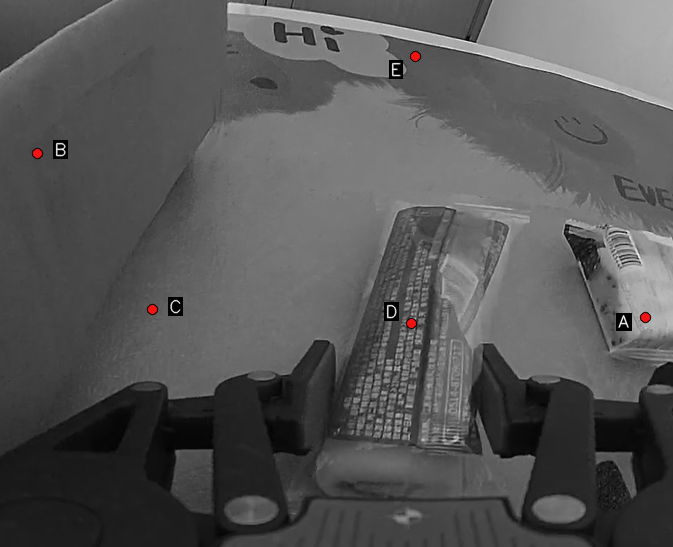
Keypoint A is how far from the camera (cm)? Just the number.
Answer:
18.4
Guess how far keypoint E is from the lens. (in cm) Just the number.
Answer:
37.6
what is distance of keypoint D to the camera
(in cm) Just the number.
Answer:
14.2
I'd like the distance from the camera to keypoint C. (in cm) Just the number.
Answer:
17.4
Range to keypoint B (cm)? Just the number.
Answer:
9.6
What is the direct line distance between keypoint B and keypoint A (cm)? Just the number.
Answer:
21.0
